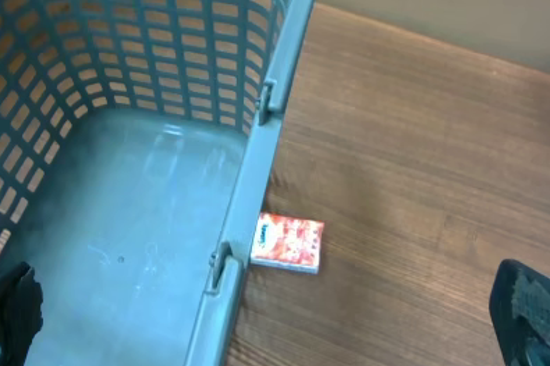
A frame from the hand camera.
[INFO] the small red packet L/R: Right.
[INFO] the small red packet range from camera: 0.472 m.
